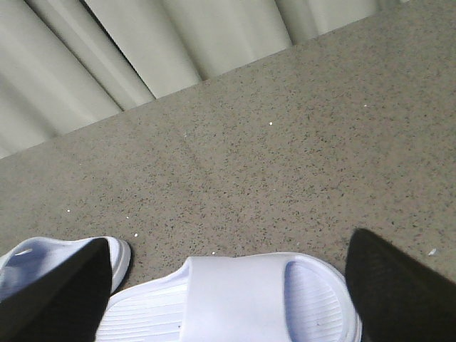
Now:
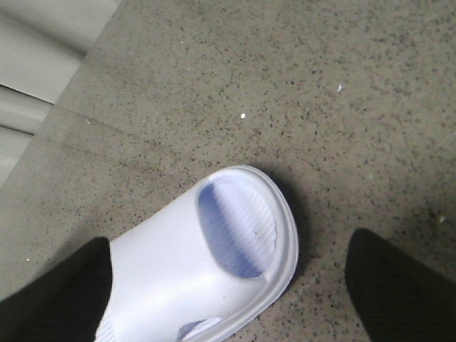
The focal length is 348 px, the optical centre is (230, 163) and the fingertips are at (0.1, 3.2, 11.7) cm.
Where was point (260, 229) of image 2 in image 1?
[324, 322]
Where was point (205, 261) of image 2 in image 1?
[278, 326]
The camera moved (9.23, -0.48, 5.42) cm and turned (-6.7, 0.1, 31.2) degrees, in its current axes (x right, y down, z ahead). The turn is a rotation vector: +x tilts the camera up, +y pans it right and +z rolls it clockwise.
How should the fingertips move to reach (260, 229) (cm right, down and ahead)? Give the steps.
Match in image 1: (324, 322)
Lens distortion: small
Without the rotation = (324, 322) rotated by (6.7, -0.1, -31.2) degrees = (376, 209)
Parallax in x = 376 − 260 = 116 px
Pixels from centre = 376 − 230 = 146 px
Depth = (focal length × move right − pixels from centre × move ahead) ÷ parallax = (348 × 9.23 − 146 × 5.42) ÷ 116 = (3212.04 − 791.32) ÷ 116 = 2420.72 ÷ 116 = 20.9 cm
Right of the camera = (x − centre x) × depth ÷ focal length = (260 − 230) × 20.9 ÷ 348 = 1.8 cm
Down from the camera = (y − centre y) × depth ÷ focal length = (229 − 163) × 20.9 ÷ 348 = 4.0 cm
Offset = (right, down, depth) − fingertips = (1.8, 4.0, 20.9) − (0.1, 3.2, 11.7) = (1.7, 0.8, 9.2) cm
If I closed now, would that point be between the fingertips? no
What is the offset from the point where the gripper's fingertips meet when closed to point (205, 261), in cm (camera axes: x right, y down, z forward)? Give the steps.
Match in image 1: (278, 326)
Lens distortion: small
Without the rotation = (278, 326) rotated by (6.7, -0.1, -31.2) degrees = (339, 235)
Parallax in x = 339 − 205 = 134 px
Pixels from centre = 339 − 230 = 109 px
Depth = (focal length × move right − pixels from centre × move ahead) ÷ parallax = (348 × 9.23 − 109 × 5.42) ÷ 134 = (3212.04 − 590.78) ÷ 134 = 2621.26 ÷ 134 = 19.6 cm
Right of the camera = (x − centre x) × depth ÷ focal length = (205 − 230) × 19.6 ÷ 348 = -1.4 cm
Down from the camera = (y − centre y) × depth ÷ focal length = (261 − 163) × 19.6 ÷ 348 = 5.5 cm
Offset = (right, down, depth) − fingertips = (-1.4, 5.5, 19.6) − (0.1, 3.2, 11.7) = (-1.5, 2.3, 7.9) cm
If I closed now, would that point be between the fingertips? no
